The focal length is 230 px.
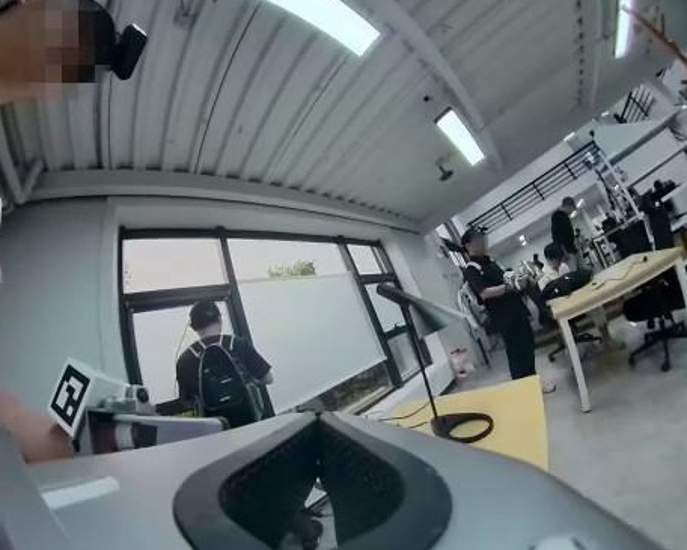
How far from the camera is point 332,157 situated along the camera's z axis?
228.5cm

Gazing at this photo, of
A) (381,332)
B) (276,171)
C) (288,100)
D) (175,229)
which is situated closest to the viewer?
(288,100)

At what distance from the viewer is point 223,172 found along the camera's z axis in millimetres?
1881

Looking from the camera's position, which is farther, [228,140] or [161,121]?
[228,140]

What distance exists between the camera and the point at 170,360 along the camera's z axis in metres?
1.321

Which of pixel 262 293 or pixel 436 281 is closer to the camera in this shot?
pixel 262 293

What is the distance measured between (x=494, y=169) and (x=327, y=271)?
3.482 m

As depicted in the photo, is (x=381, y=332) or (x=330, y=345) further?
(x=381, y=332)

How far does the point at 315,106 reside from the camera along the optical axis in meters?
1.680

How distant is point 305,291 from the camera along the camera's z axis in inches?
98.19

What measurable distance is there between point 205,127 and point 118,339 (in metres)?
1.675

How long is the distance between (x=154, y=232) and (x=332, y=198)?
2077 mm

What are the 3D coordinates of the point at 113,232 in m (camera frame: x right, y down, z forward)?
(-1.691, -0.372, 1.211)

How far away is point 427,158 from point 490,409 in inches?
119.66

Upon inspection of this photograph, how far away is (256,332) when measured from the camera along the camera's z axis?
191.3 cm

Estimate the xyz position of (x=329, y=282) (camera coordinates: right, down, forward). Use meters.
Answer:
(-0.175, 0.091, 2.801)

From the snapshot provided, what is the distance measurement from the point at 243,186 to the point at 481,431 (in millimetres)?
2421

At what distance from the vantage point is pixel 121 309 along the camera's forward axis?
3.911 feet

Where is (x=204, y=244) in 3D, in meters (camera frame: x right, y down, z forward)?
(-1.332, -0.318, 1.957)

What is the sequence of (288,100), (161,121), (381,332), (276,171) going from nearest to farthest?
1. (161,121)
2. (288,100)
3. (276,171)
4. (381,332)

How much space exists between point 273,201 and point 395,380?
253.1cm

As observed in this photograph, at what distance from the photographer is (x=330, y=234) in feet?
10.399

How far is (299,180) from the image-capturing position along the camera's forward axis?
2.403 metres
